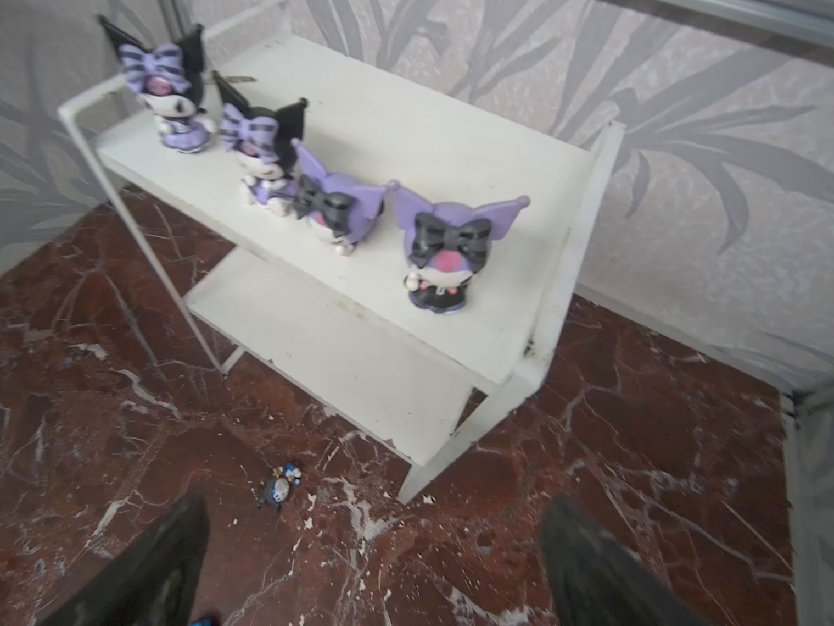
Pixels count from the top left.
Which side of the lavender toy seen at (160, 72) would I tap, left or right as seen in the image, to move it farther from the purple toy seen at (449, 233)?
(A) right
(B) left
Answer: A
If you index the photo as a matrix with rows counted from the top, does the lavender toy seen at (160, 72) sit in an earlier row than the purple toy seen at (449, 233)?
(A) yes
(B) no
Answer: A
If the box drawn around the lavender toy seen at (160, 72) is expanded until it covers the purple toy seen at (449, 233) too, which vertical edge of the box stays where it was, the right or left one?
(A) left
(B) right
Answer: A
